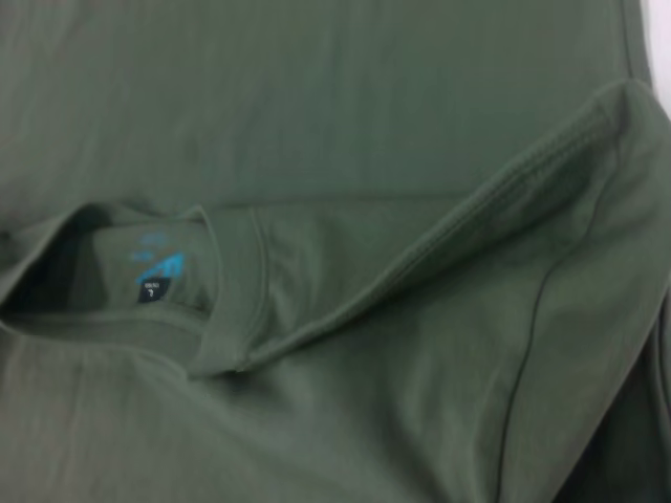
Q: Could you check which is nearer to the camera, the surface at (569, 169) or the surface at (167, 320)? Answer in a sentence.
A: The surface at (569, 169) is nearer.
Q: In terms of depth, which comes first from the camera: the surface at (168, 305) or the surface at (143, 166)? Answer in a sentence.
A: The surface at (168, 305) is the nearer one.
Q: In this picture, how far from the camera is the surface at (425, 40)? (Unit: meters) Answer in a sentence.
A: It's 0.305 m away.
Q: Estimate depth: the surface at (438, 69). (Unit: meters) Tell me briefly.
A: Around 0.294 m.
Q: Are the camera and the surface at (642, 278) less than 0.1 m apart? Write 1 for yes and 0 for no.
A: 0
Q: How far are the surface at (438, 69) and the surface at (168, 305) from each other? (Unit: meters) Tell me briefly.
A: Roughly 0.180 m.
